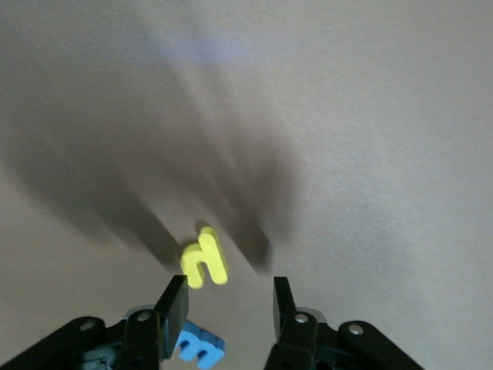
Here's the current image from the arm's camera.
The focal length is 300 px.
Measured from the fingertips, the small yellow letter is three centimetres away.
